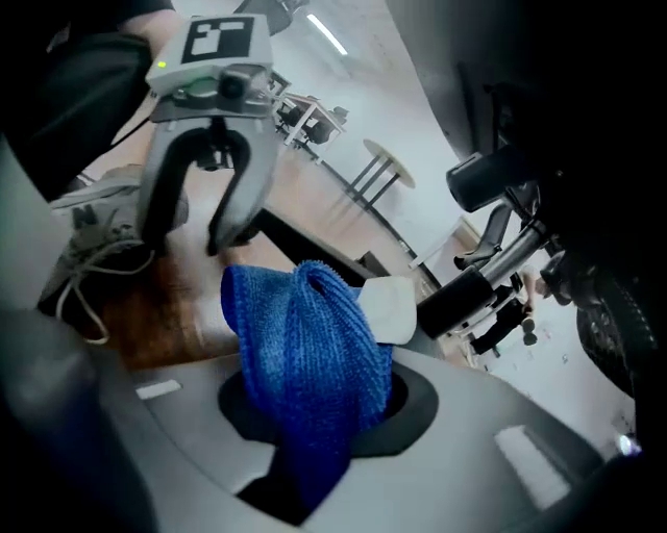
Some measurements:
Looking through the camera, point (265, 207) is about 222 mm away.
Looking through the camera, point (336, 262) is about 193 mm away.
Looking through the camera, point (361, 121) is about 2323 mm away.
